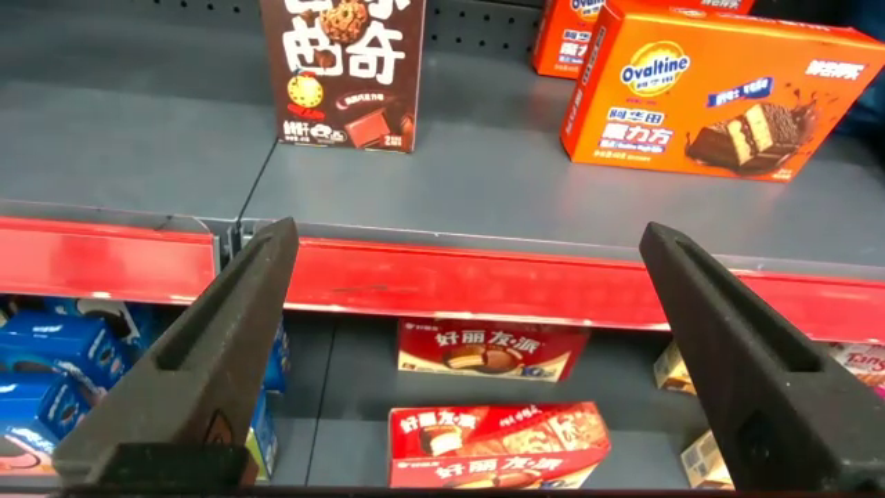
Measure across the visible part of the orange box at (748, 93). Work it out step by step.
Real size ≈ 17.9 cm
Edges: (580, 76), (851, 105)
Apparent size = √((851 − 580)² + (105 − 76)²) = 273 px
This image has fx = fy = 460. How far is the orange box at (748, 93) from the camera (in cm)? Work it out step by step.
Depth = focal length × real size / apparent size = 460 × 17.9 / 273 = 30.2 cm
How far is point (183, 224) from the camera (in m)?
0.24
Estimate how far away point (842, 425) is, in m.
0.07
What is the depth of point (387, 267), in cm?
25.2
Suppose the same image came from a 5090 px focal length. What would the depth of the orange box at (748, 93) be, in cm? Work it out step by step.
Depth = focal length × real size / apparent size = 5090 × 17.9 / 273 = 333.7 cm
